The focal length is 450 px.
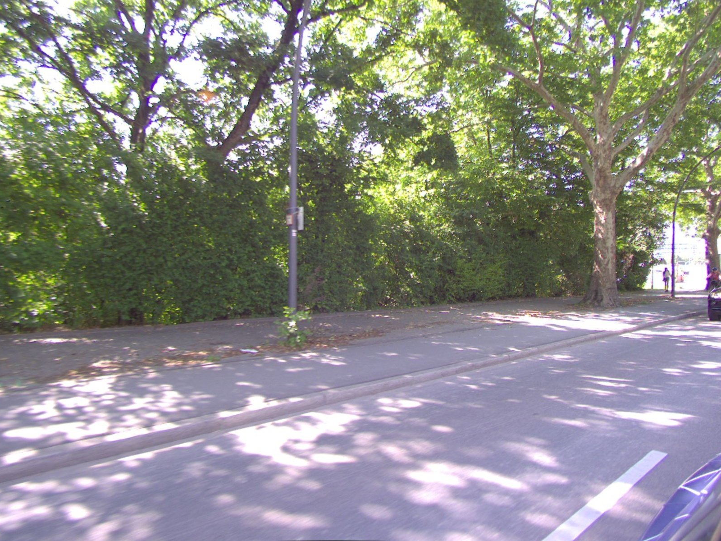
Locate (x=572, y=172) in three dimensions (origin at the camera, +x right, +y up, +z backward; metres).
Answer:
(10.92, 4.88, -23.75)

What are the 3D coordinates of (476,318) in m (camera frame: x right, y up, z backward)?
(3.31, -1.31, -13.05)

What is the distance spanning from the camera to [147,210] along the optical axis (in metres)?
9.21

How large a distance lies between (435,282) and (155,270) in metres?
10.3

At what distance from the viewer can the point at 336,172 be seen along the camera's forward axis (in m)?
11.7

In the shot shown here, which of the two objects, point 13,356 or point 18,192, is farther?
point 18,192

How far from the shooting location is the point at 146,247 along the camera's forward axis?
30.6 feet

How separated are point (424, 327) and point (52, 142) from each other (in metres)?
8.56

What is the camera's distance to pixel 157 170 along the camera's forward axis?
976 centimetres

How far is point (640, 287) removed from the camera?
32134 millimetres

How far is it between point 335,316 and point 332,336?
12.1ft

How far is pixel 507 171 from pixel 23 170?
18.3 metres

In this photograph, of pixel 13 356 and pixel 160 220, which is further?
pixel 160 220

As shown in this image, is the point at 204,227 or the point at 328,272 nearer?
the point at 204,227

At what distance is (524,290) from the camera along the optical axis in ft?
70.1

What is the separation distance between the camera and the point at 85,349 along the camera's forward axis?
698cm

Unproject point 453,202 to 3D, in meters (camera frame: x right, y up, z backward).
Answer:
(3.85, 2.76, -18.91)

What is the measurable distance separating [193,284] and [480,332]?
6.60m

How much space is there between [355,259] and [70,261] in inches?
293

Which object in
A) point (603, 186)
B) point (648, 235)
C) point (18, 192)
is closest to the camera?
point (18, 192)

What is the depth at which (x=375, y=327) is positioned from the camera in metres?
10.5

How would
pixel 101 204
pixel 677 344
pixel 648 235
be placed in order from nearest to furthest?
pixel 101 204
pixel 677 344
pixel 648 235

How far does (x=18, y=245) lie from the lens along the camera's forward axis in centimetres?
783
